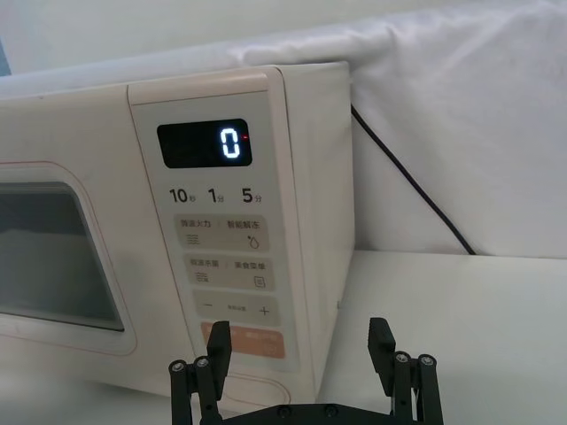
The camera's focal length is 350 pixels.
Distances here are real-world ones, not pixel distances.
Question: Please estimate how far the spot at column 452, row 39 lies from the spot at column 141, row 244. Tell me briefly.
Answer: Around 37.3 cm.

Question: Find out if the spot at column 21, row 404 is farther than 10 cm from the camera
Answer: yes

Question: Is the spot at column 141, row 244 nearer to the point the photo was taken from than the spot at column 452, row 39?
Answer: yes

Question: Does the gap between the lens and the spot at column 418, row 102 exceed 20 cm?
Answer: yes

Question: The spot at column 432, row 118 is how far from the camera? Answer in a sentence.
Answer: I'd estimate 41.0 cm.

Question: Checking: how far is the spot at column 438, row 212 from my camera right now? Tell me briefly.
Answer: Roughly 46.0 cm.

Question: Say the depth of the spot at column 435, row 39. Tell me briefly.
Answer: Roughly 37.6 cm from the viewpoint.

